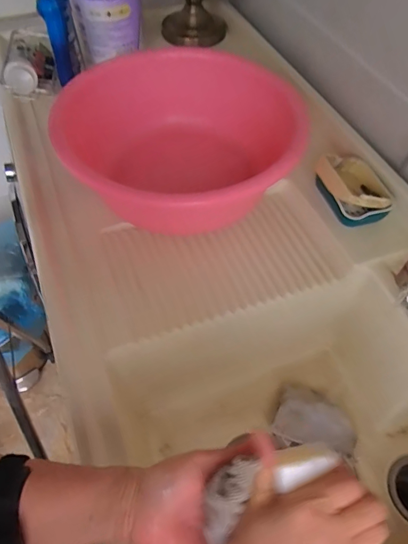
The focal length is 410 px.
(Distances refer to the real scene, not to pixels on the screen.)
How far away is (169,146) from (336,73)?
95.4 cm

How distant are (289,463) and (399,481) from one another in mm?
564

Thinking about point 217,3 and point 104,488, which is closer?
point 104,488

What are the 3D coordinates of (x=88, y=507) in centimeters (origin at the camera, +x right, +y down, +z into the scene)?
(-9.4, 19.1, 33.3)

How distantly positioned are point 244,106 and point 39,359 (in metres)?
1.190

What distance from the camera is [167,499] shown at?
0.336 m

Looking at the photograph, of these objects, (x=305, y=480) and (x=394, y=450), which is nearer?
(x=305, y=480)

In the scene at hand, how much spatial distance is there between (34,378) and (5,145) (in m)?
0.821

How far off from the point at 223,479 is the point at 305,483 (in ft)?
0.205

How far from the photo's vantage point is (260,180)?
555 millimetres

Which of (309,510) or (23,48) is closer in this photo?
(309,510)

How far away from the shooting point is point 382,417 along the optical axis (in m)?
0.704

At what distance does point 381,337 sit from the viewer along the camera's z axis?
723mm

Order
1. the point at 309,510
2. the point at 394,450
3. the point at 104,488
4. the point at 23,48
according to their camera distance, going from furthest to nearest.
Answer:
1. the point at 23,48
2. the point at 394,450
3. the point at 104,488
4. the point at 309,510

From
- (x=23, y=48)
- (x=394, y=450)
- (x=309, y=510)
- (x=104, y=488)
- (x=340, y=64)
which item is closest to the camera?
(x=309, y=510)

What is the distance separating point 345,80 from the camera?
4.646ft

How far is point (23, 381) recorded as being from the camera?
1.479 metres

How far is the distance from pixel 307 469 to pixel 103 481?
0.167 meters

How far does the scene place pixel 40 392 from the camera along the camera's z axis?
151.2 cm

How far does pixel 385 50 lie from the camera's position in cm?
130.4

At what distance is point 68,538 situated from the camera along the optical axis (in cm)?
32.9

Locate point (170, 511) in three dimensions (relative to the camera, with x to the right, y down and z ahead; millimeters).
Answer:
(-28, 197, 336)

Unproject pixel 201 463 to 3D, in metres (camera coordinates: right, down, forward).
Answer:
(-0.002, 0.159, 0.338)
